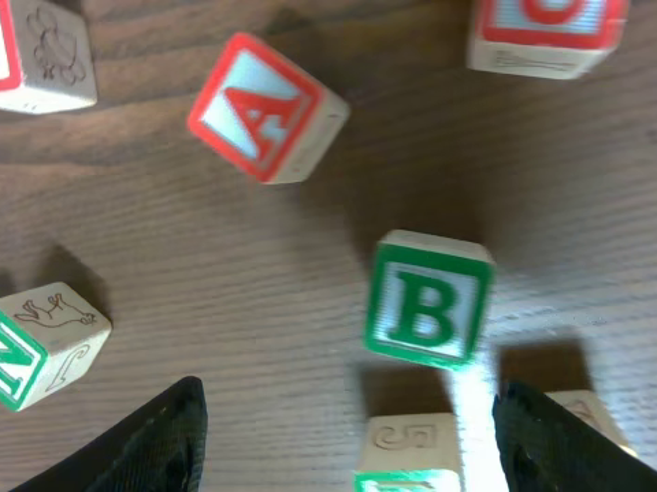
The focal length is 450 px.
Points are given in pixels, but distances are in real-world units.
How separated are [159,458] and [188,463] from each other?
0.044ft

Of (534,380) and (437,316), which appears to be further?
(534,380)

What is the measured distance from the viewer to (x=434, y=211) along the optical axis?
138 millimetres

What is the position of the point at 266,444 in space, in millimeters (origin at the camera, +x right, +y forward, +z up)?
(-23, 168, -75)

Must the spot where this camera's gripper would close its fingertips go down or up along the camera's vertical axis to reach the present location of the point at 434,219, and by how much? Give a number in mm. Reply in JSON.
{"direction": "up", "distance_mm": 42}

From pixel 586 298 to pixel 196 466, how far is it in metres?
0.116

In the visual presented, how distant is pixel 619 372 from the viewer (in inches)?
5.18

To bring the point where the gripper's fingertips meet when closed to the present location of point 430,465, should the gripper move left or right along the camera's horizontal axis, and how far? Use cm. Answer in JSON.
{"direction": "right", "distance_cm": 2.6}

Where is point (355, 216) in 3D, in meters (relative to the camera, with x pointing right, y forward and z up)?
(0.009, 0.146, 0.010)

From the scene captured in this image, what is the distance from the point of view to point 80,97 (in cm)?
15.5

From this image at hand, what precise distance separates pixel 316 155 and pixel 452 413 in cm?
9.6

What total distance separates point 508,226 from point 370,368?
66mm

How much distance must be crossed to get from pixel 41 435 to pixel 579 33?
0.801 feet

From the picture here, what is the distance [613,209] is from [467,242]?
4.3 centimetres

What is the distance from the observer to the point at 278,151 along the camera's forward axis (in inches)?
4.61

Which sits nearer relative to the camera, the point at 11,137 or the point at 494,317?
the point at 494,317

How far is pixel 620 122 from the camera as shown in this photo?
0.398 feet

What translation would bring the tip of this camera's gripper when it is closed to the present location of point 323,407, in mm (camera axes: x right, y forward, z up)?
(-5, 65, -24)

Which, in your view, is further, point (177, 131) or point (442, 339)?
point (177, 131)

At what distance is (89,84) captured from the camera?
15.9cm

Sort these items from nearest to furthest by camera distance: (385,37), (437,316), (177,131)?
(437,316) < (385,37) < (177,131)

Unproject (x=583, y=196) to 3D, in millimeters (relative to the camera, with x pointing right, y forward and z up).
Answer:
(75, 127, 15)

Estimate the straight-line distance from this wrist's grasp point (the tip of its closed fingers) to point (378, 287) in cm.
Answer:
3.3

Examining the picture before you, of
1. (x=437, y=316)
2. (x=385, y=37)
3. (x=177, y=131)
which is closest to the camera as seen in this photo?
(x=437, y=316)

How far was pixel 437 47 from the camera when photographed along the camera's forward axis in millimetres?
131

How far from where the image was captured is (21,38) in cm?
13.5

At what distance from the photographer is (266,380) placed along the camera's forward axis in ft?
0.538
